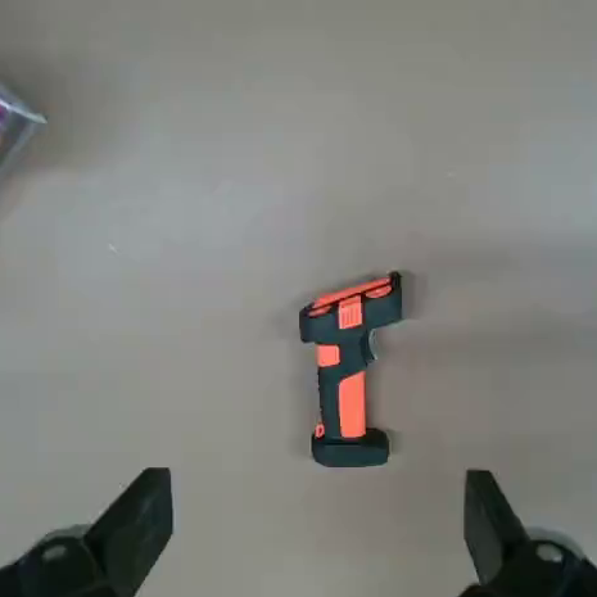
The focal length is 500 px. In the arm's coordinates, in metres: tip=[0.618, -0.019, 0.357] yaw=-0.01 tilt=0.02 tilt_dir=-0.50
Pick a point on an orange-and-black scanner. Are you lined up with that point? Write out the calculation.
Orange-and-black scanner: at (347, 372)
Going straight down, the gripper lands at: (338, 325)
Gap right in the image ≈ 0.007 m
Gap up in the image ≈ -0.047 m
Image right, in the arm's axes = (cos(yaw), sin(yaw)) = (cos(-0.01), sin(-0.01)) = (1.000, -0.010)
Image up, in the arm's axes = (-sin(yaw), cos(yaw)) = (0.010, 1.000)
Move = gap right × image right + gap up × image up = 0.007 × (1.000, -0.010) + (-0.047) × (0.010, 1.000) = (0.007, -0.047) m
Goal = tip + move = (0.618, -0.019) + (0.007, -0.047) = (0.625, -0.066) m
Distance to move = √(0.007² + (-0.047)²) = 0.048 m
Lined up (within 0.02 m)? 0.048 ≥ 0.02, so no
